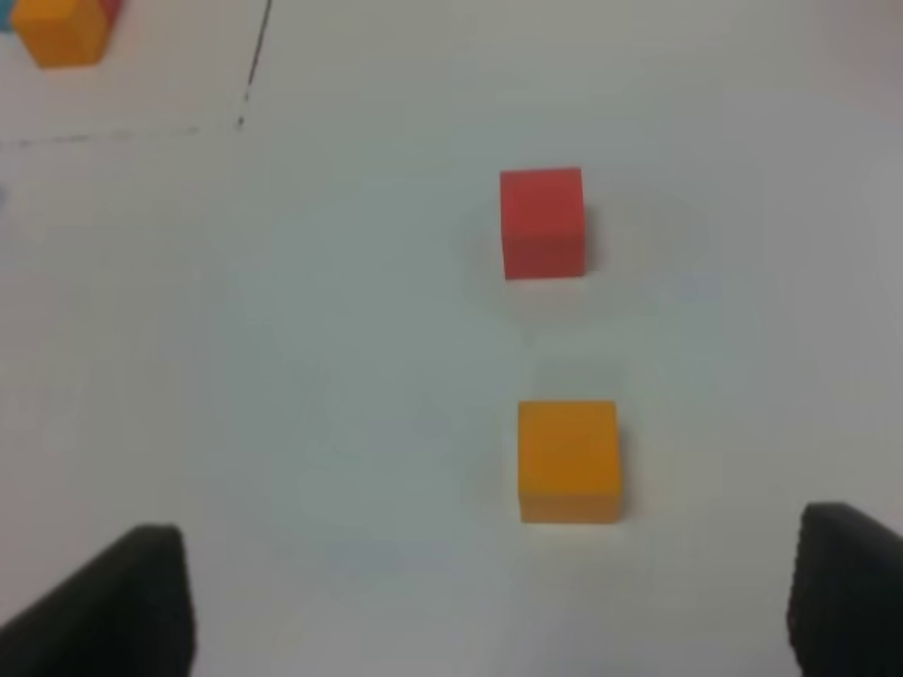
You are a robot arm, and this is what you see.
How far left/right must the TCP travel to sit in line with the red block at <543, 215>? right: 4.1 centimeters
How far in front of the tool tip does the red block at <543, 215> sit along the tool axis, ignoring sideways offset? approximately 29.4 centimeters
